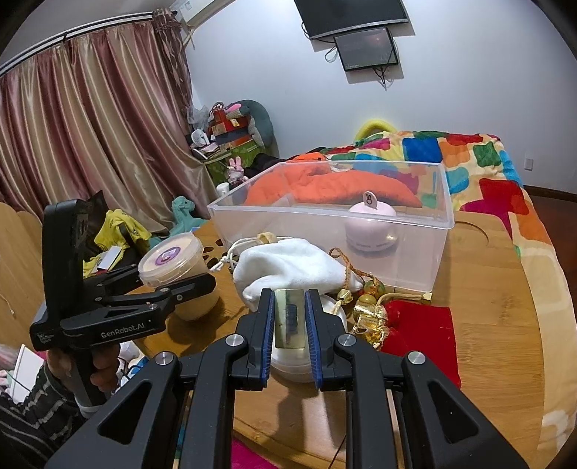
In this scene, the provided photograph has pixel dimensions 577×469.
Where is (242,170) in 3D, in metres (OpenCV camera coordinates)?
(-0.259, -0.360, 1.239)

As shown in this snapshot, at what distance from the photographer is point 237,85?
1.729m

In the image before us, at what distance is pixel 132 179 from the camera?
4.950ft

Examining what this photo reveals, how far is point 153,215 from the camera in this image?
1.702 m

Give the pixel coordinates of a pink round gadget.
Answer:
(372, 231)

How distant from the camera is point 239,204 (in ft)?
0.992

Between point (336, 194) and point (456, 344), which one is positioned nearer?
point (456, 344)

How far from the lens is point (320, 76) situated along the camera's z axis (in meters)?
1.420

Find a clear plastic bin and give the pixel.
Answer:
(328,224)

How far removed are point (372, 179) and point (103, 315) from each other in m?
0.331

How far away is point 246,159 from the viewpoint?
1718 mm

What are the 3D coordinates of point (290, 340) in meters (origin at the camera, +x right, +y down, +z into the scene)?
(0.001, 0.053, 0.106)

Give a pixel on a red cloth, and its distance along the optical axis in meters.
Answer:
[424,327], 0.138 meters

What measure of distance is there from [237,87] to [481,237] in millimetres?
2160

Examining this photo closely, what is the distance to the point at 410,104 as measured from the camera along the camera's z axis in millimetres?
1250

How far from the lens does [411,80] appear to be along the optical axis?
1.132 m

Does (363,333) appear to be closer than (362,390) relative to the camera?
No

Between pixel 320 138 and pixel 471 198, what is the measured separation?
149.8 centimetres

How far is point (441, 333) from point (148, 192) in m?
2.057

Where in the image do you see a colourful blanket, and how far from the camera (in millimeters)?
(468, 157), 531 millimeters

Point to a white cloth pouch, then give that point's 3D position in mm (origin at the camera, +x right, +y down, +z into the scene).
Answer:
(287, 270), at (-1, 23, 146)

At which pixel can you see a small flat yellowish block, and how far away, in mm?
(289, 318), 108 mm

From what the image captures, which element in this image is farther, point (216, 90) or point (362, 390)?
point (216, 90)
